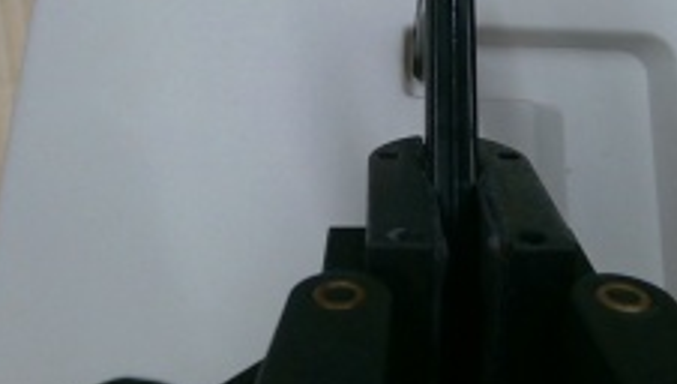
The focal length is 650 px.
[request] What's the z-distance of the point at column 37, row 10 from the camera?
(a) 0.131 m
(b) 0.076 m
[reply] a
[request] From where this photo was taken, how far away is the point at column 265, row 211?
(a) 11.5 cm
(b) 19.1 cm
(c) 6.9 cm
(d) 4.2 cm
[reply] a
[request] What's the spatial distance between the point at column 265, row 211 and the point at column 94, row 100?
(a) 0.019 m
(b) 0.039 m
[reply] b
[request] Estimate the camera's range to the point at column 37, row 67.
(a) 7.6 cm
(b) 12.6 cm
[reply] b
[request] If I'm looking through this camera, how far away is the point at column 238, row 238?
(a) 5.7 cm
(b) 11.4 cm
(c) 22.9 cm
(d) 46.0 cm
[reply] b
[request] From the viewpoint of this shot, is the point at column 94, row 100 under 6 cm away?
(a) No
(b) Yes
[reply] a
